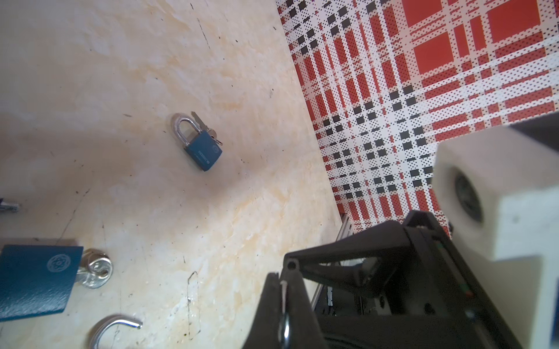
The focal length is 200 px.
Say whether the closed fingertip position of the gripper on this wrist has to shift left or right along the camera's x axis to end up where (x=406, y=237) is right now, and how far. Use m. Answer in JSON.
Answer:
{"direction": "right", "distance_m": 0.076}

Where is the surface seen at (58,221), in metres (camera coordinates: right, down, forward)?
(-0.159, 0.032, 0.138)

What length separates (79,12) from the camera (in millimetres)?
174

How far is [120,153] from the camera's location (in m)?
0.177

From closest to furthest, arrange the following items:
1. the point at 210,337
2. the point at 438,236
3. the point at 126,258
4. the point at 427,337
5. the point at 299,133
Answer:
the point at 427,337
the point at 438,236
the point at 126,258
the point at 210,337
the point at 299,133

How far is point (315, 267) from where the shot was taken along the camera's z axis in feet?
0.439

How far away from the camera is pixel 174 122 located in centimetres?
22.5

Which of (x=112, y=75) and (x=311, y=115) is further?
(x=311, y=115)

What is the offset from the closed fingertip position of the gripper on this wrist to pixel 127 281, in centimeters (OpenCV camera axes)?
(-12.9, 3.4, 6.9)

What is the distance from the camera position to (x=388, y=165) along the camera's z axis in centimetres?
60.7

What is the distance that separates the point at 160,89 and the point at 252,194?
176 mm

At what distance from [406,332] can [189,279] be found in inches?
7.69

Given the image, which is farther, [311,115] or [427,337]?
[311,115]

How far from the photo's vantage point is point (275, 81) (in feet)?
1.516

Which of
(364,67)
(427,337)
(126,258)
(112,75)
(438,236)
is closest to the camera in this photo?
(427,337)

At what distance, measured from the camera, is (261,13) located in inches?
18.65

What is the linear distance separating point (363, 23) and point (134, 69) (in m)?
0.579

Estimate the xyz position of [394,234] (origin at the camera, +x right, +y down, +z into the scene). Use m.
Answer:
(0.070, 0.036, 0.123)

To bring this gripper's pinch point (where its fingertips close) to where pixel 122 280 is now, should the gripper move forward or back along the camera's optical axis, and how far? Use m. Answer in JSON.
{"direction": "forward", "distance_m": 0.066}

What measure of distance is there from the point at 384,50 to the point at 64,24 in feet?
2.038

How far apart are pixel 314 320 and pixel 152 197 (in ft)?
0.620

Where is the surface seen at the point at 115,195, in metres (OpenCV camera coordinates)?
(-0.144, 0.019, 0.168)

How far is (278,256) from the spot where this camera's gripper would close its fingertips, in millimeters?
255

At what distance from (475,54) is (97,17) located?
2.279 feet

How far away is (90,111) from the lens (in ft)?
0.544

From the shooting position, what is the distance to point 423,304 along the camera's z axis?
10.4cm

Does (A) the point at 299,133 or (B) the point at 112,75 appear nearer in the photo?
(B) the point at 112,75
